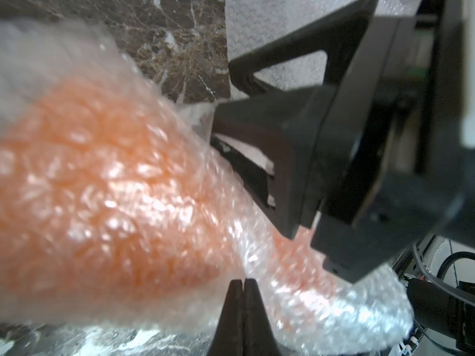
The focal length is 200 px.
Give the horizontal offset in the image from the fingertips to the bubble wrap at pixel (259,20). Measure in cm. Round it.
Probably 2cm to the right.

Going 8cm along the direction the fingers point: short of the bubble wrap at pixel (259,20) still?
yes

